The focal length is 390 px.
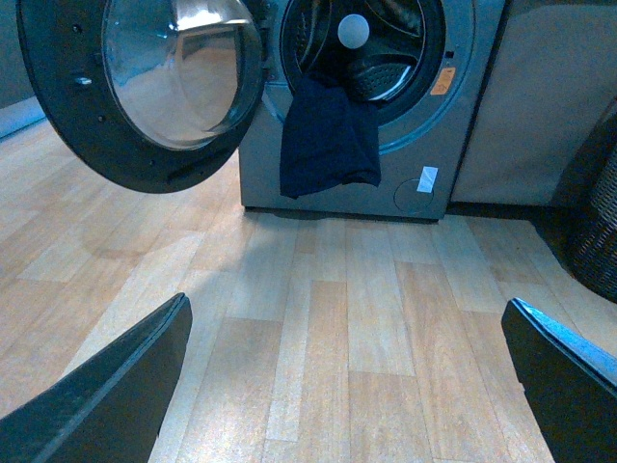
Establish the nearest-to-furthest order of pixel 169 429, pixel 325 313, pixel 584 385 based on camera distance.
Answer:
pixel 584 385 → pixel 169 429 → pixel 325 313

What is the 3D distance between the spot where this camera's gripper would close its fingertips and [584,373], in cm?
5.2

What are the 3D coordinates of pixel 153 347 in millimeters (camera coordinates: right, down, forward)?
(-33, 23, 81)

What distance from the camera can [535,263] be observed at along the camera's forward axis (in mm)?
1033

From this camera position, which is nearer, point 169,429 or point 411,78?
point 169,429

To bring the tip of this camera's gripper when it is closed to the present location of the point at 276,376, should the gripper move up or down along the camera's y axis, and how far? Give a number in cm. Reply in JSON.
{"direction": "down", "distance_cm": 24.1}

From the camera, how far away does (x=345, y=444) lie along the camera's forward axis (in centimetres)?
61.1

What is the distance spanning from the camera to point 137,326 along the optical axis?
0.084m

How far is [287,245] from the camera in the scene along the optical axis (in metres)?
1.029

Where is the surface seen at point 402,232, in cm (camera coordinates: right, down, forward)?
(27.0, -1.1, 110.2)

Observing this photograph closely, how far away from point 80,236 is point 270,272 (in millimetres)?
513

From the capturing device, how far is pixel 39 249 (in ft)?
3.100

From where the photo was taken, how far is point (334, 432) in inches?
24.70

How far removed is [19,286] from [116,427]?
0.979 metres

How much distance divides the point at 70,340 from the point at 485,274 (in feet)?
3.120

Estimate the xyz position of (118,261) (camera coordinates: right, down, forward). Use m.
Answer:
(-0.461, 0.061, 0.929)

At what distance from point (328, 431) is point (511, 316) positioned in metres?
0.607

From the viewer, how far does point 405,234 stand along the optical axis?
1.095 meters

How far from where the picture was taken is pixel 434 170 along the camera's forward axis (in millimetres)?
1026

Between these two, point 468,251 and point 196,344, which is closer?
point 196,344

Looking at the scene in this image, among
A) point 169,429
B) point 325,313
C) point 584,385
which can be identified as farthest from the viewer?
point 325,313

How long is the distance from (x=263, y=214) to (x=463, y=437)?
0.749 metres

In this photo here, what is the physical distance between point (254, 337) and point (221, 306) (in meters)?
0.114

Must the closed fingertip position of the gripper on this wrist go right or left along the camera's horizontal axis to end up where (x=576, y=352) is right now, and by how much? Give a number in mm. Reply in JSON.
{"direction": "right", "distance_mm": 45}

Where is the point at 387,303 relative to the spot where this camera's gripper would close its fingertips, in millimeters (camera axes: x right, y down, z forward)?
(172, 135, 787)

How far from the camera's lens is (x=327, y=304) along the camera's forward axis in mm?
875

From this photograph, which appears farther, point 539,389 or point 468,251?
point 468,251
